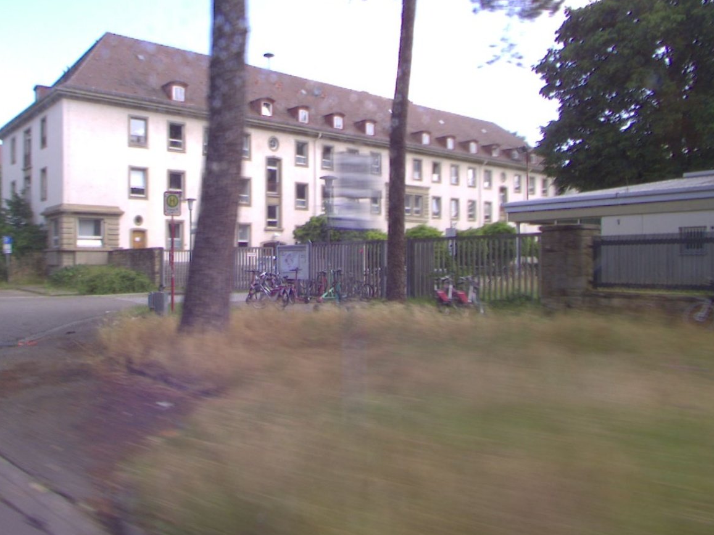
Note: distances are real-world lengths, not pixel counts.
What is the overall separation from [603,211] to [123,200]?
29455 millimetres

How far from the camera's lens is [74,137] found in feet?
123

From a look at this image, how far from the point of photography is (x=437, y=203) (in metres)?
64.2

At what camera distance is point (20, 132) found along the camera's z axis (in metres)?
44.5

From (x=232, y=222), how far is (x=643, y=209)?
19.0 metres

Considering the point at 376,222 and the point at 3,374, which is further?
the point at 3,374

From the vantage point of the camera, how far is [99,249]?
38.3m

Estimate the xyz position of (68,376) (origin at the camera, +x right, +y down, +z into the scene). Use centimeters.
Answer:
(-403, 147, 799)

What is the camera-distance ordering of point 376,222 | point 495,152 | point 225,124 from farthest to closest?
point 495,152, point 225,124, point 376,222

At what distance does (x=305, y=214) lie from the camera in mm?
51268

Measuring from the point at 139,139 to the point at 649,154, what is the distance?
106ft

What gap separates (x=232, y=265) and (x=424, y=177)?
177 feet

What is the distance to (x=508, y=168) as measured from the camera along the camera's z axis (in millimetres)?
72541

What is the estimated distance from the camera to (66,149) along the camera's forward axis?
36990mm

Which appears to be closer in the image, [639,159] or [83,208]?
[639,159]

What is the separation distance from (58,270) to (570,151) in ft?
99.8

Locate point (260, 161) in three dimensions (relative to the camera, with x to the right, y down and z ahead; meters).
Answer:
(-7.80, -8.15, 47.92)

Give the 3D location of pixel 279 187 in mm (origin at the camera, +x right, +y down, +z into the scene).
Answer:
(-6481, -6404, 49472)

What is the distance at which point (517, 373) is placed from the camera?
6028mm

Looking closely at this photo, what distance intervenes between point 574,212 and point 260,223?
27573mm

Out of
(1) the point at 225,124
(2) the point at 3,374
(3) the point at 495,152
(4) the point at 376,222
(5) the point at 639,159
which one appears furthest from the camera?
(3) the point at 495,152

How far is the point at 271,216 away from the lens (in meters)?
51.9

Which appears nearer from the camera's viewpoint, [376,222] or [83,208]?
[376,222]
